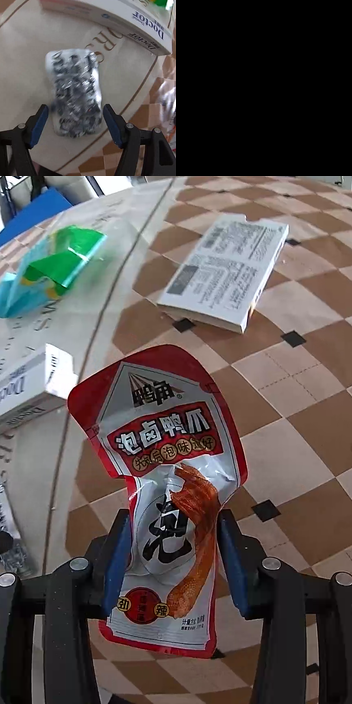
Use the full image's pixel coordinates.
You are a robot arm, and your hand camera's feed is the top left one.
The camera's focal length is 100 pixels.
the crumpled silver foil pack seen at (74, 88) depth from viewpoint: 0.122 metres
the crumpled silver foil pack seen at (74, 88) measured width: 0.060 metres
